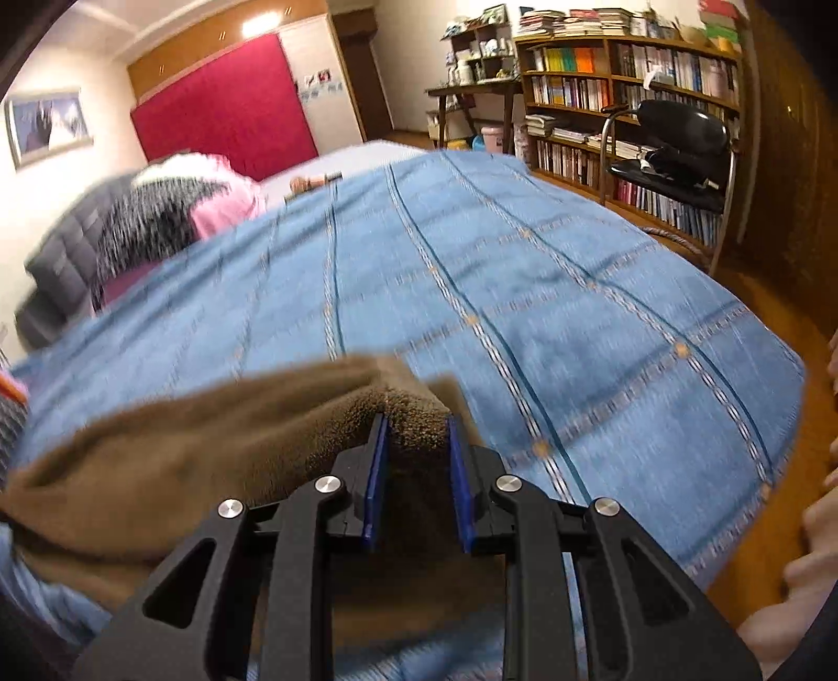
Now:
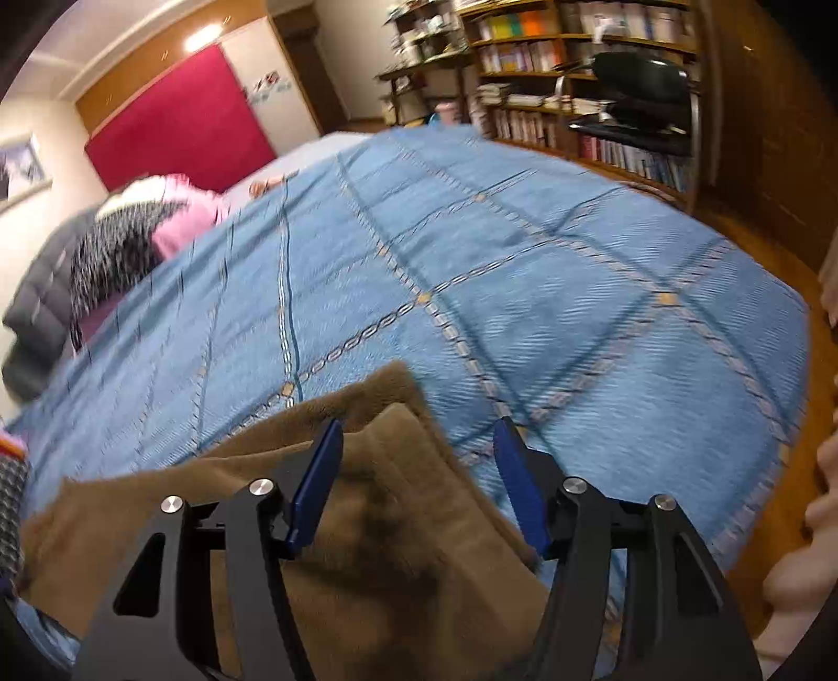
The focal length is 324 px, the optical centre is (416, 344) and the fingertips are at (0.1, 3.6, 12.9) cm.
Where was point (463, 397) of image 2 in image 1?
[502, 412]
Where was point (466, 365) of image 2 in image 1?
[506, 385]
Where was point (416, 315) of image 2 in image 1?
[463, 334]
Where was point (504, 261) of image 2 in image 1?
[544, 296]
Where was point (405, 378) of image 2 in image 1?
[452, 390]
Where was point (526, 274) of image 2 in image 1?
[563, 312]
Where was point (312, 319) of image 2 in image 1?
[360, 324]
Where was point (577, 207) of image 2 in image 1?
[612, 256]
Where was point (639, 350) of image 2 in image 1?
[654, 391]
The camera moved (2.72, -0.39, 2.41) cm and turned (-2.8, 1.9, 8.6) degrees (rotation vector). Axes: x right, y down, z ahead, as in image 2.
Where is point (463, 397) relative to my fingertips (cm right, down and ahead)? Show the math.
Match in image 1: (502, 412)
Lens distortion: too large to triangulate
Estimated depth ≈ 18.0 cm
Right of the camera = (x − centre x) × depth ÷ focal length = (463 − 416) × 18.0 ÷ 324 = 2.6 cm
Down from the camera = (y − centre y) × depth ÷ focal length = (397 − 344) × 18.0 ÷ 324 = 2.9 cm
Offset = (right, down, depth) − fingertips = (2.6, 2.9, 18.0) − (0.1, 3.6, 12.9) = (2.5, -0.7, 5.1) cm
Is that point where the fingertips would close? no
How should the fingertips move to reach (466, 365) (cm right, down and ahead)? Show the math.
Match in image 1: (506, 385)
Lens distortion: too large to triangulate
Estimated depth ≈ 19.2 cm
Right of the camera = (x − centre x) × depth ÷ focal length = (466 − 416) × 19.2 ÷ 324 = 3.0 cm
Down from the camera = (y − centre y) × depth ÷ focal length = (365 − 344) × 19.2 ÷ 324 = 1.2 cm
Offset = (right, down, depth) − fingertips = (3.0, 1.2, 19.2) − (0.1, 3.6, 12.9) = (2.9, -2.4, 6.3) cm
Is that point where the fingertips would close? no
